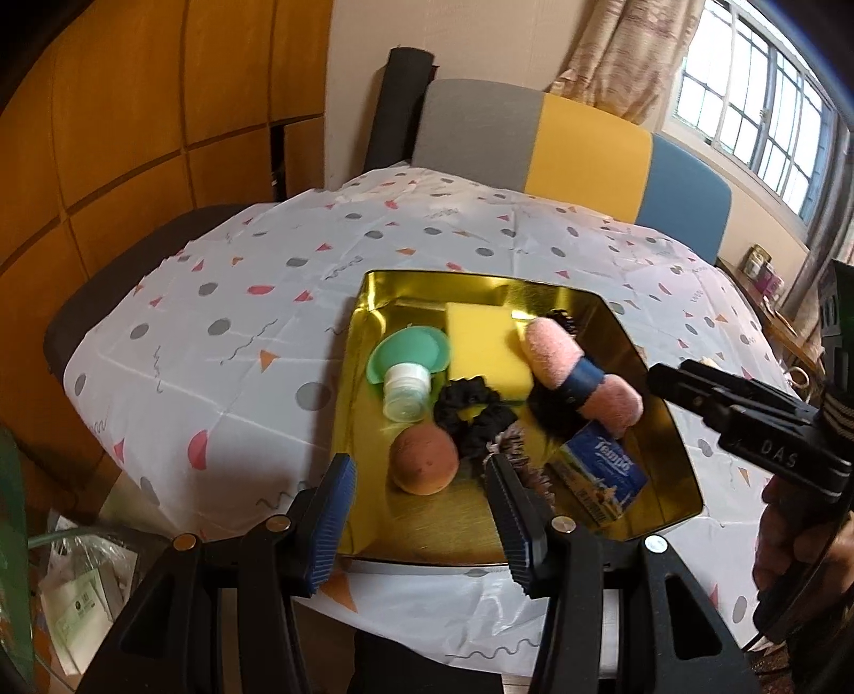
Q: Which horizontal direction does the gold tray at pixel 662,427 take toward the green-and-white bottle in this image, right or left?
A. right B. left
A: B. left
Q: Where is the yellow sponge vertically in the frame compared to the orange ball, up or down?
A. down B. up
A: B. up
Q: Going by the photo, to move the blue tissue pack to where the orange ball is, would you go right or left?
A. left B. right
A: A. left
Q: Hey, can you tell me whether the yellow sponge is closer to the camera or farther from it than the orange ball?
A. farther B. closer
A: A. farther
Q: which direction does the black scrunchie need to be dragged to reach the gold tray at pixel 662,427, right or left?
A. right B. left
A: A. right
